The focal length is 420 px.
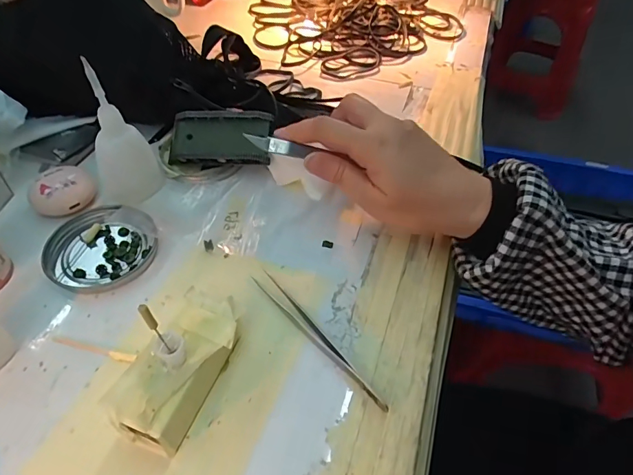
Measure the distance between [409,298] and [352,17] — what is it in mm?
412

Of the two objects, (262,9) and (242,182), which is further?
(262,9)

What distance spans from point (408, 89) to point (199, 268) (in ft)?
1.05

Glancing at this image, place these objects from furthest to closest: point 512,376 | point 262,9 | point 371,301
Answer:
point 512,376 → point 262,9 → point 371,301

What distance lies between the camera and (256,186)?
366 mm

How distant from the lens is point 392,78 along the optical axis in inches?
19.82

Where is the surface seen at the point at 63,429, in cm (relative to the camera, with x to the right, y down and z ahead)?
(-14.2, 10.8, 23.8)

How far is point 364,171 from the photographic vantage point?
0.29m

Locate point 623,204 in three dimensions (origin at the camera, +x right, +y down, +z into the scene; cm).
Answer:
(55.2, -5.9, 76.5)

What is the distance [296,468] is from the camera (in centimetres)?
22.7

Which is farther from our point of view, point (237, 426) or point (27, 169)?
point (27, 169)

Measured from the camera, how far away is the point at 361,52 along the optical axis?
0.53m

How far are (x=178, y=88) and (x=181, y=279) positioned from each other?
0.609 feet

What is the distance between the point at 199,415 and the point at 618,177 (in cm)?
82.2

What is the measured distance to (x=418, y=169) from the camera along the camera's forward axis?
0.29 m

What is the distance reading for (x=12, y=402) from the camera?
248mm

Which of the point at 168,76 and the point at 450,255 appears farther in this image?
the point at 168,76

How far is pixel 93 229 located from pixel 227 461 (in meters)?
0.21

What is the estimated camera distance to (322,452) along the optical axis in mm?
232

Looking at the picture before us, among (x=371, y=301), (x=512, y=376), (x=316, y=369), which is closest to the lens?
(x=316, y=369)

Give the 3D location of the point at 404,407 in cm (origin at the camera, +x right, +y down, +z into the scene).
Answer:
(5.2, 9.9, 24.8)

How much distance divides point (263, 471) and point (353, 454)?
0.05 meters

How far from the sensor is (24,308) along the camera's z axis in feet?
0.95
